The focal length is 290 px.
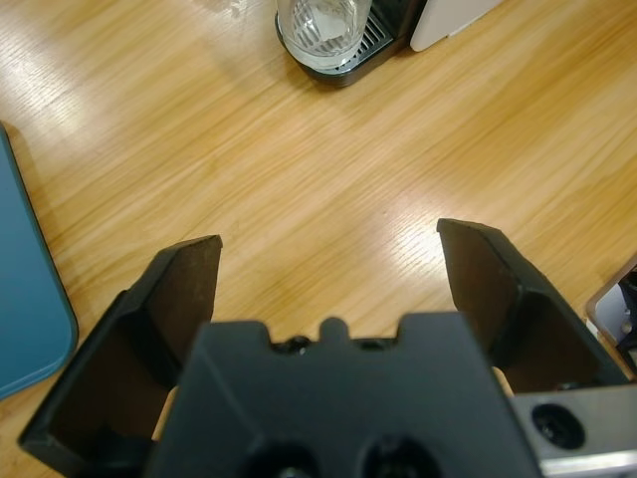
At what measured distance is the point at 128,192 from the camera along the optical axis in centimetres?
24.3

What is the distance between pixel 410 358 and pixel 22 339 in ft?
1.026

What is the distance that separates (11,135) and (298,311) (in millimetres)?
285

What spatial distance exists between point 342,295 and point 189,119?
198 mm

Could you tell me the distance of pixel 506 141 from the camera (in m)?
0.270

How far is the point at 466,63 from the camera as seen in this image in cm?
27.3

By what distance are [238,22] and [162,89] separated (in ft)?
0.297

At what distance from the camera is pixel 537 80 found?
0.277 meters

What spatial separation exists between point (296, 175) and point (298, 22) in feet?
0.348

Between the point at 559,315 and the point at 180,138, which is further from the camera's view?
the point at 180,138

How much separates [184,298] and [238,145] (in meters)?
0.195

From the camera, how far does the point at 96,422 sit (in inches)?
2.46

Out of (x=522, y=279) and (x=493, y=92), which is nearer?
(x=522, y=279)

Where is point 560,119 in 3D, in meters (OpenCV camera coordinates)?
(0.223, -0.130, 0.276)

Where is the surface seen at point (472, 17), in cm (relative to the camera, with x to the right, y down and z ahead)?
(13.5, -22.1, 26.7)

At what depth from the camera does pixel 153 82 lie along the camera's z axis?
252 millimetres

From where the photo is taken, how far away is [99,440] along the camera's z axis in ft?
0.200

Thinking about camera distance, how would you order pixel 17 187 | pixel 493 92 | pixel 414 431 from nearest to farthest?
pixel 414 431
pixel 17 187
pixel 493 92

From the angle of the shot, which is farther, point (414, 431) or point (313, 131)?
point (313, 131)

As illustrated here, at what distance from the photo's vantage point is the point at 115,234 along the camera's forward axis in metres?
0.240

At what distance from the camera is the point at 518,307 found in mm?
75

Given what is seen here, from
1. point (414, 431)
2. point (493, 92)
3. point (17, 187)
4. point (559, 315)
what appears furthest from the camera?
point (493, 92)

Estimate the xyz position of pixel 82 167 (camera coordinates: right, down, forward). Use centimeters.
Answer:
(-20.1, -7.5, 24.2)
